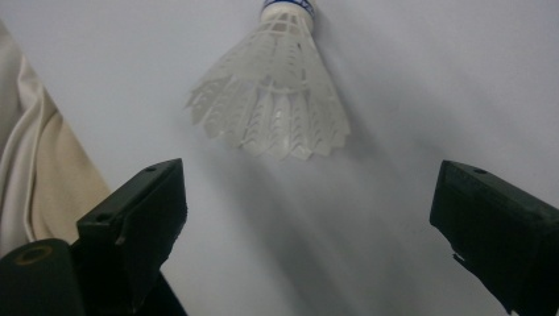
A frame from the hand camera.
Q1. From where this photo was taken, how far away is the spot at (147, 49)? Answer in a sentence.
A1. Relative to the camera, the spot at (147, 49) sits at a depth of 6.2 inches.

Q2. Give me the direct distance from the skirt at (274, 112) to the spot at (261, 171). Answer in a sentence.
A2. In the real scene, the skirt at (274, 112) and the spot at (261, 171) are separated by 1.2 inches, point to point.

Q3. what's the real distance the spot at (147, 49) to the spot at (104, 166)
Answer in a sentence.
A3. The direct distance between the spot at (147, 49) and the spot at (104, 166) works out to 2.7 inches.

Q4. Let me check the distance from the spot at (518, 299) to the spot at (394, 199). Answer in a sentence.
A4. The spot at (394, 199) lies at a distance from the spot at (518, 299) of about 3.0 inches.

